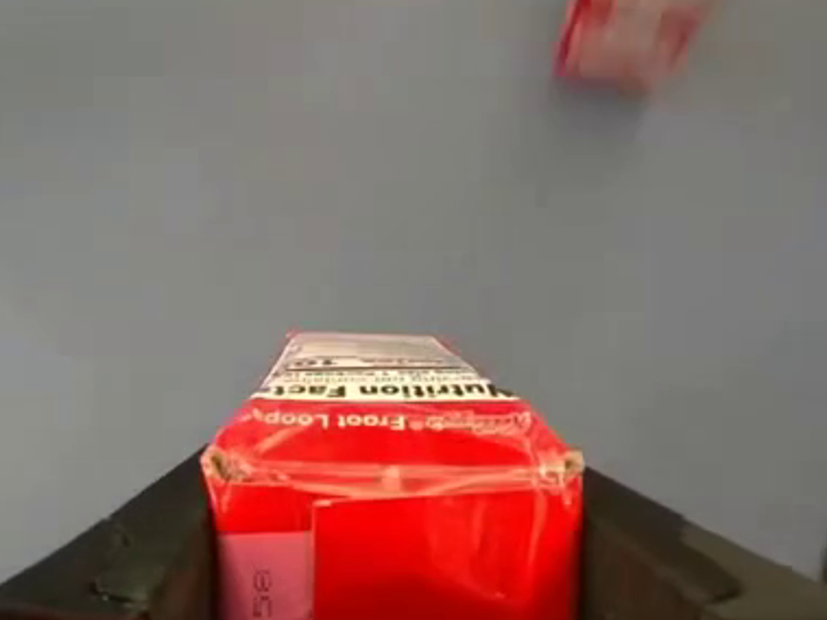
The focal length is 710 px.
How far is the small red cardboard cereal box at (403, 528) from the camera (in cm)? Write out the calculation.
Actual size ~ 3.9 cm
Edges: (217, 528), (577, 528)
Apparent size = 577 - 217 = 360 px
Distance = focal length * actual size / apparent size = 710 * 3.9 / 360 = 7.7 cm
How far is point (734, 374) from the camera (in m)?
0.257
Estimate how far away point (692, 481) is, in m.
0.252
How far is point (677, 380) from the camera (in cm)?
25.8
